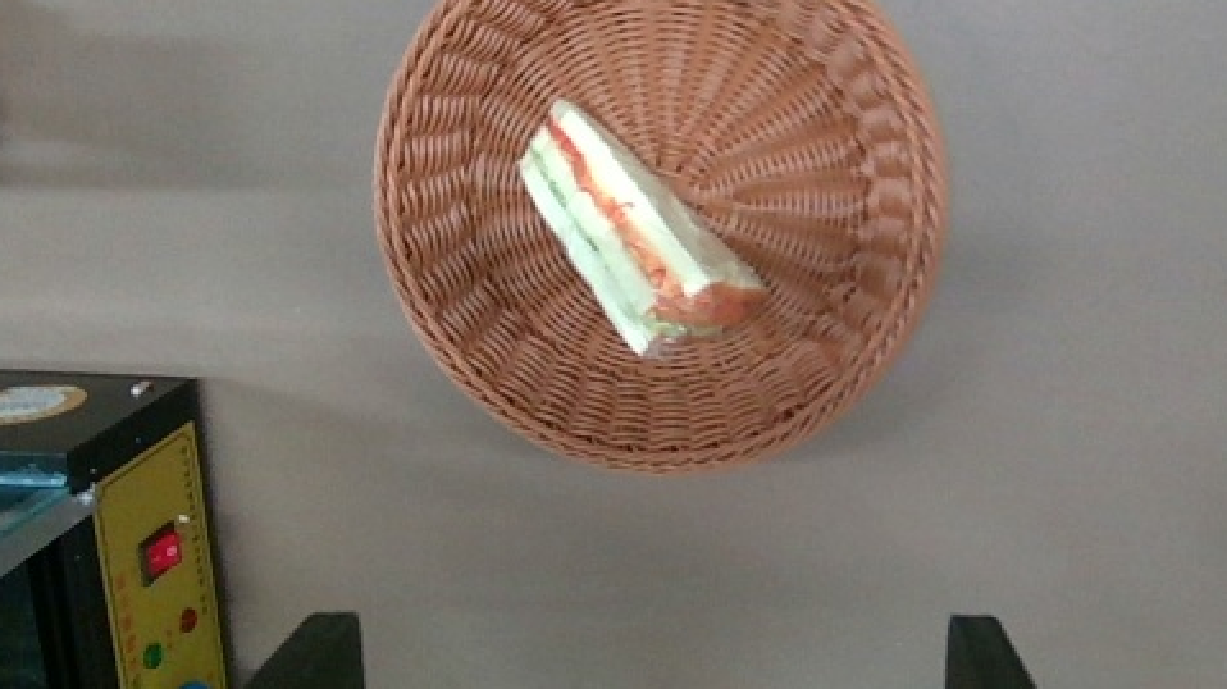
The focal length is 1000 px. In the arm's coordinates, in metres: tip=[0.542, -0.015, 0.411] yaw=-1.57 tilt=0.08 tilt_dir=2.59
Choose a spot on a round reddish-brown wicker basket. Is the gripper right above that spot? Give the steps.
Round reddish-brown wicker basket: pixel (808, 70)
Where the gripper would land: (742, 237)
Error right in the image ≈ 0.036 m
Error up in the image ≈ 0.090 m
Image right, in the arm's axes = (cos(yaw), sin(yaw)) = (cos(-1.57), sin(-1.57)) = (0.001, -1.000)
Image up, in the arm's axes = (-sin(yaw), cos(yaw)) = (1.000, 0.001)
Move = error right × image right + error up × image up = 0.036 × (0.001, -1.000) + 0.090 × (1.000, 0.001) = (0.090, -0.036) m
Goal = tip + move = (0.542, -0.015) + (0.090, -0.036) = (0.632, -0.051) m
Distance to move = √(0.090² + (-0.036)²) = 0.097 m
Lined up (within 0.02 m)? 0.097 ≥ 0.02, so no
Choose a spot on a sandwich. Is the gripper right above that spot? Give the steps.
Sandwich: pixel (636, 229)
Where the gripper would land: (742, 237)
Error right in the image ≈ -0.046 m
Error up in the image ≈ 0.018 m
Image right, in the arm's axes = (cos(yaw), sin(yaw)) = (cos(-1.57), sin(-1.57)) = (0.001, -1.000)
Image up, in the arm's axes = (-sin(yaw), cos(yaw)) = (1.000, 0.001)
Move = error right × image right + error up × image up = -0.046 × (0.001, -1.000) + 0.018 × (1.000, 0.001) = (0.018, 0.046) m
Goal = tip + move = (0.542, -0.015) + (0.018, 0.046) = (0.560, 0.031) m
Distance to move = √(0.018² + 0.046²) = 0.049 m
Lined up (within 0.02 m)? 0.049 ≥ 0.02, so no
